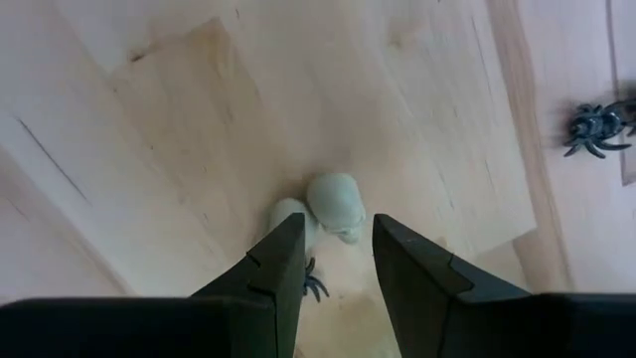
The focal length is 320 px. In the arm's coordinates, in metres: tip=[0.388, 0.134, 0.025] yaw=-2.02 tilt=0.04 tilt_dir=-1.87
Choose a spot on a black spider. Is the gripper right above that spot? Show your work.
Black spider: pixel (313, 288)
Where the gripper would land: (342, 214)
Offset right in the picture: about -0.010 m
Offset up in the picture: about -0.045 m
Picture right, in the arm's axes = (cos(yaw), sin(yaw)) = (cos(-2.02), sin(-2.02)) = (-0.434, -0.901)
Picture up, in the arm's axes = (-sin(yaw), cos(yaw)) = (0.901, -0.434)
Move = offset right * picture right + offset up * picture up = -0.010 * (-0.434, -0.901) + (-0.045) * (0.901, -0.434) = (-0.036, 0.029) m
Goal = tip + move = (0.388, 0.134) + (-0.036, 0.029) = (0.352, 0.163) m
Length of the move = sqrt((-0.036)^2 + 0.029^2) = 0.046 m
Lined up (within 0.02 m)? 0.046 >= 0.02, so no
